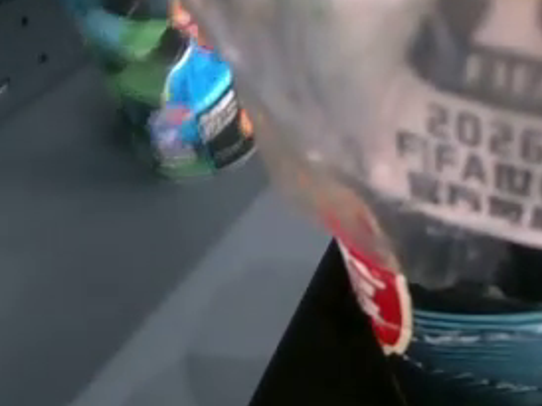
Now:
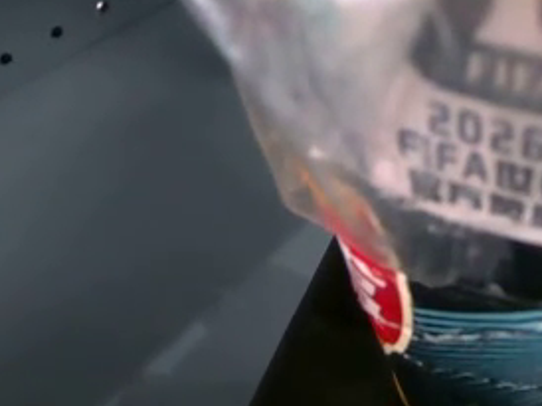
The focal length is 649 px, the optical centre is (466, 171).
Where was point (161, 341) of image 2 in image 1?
out of view
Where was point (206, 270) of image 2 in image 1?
[35, 399]
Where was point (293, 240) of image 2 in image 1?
[127, 351]
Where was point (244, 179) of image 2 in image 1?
[74, 297]
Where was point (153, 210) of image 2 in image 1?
out of view
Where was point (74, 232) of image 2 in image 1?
out of view
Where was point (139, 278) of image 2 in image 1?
out of view
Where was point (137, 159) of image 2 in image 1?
out of view
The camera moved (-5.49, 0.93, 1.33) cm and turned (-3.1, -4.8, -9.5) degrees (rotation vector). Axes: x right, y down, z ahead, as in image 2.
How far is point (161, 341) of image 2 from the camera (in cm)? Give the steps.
Match in image 1: out of view, so can't triangulate
Estimated depth ≈ 23.0 cm
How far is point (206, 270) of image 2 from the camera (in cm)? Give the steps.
Match in image 1: (35, 399)
Lens distortion: too large to triangulate
Estimated depth ≈ 24.9 cm
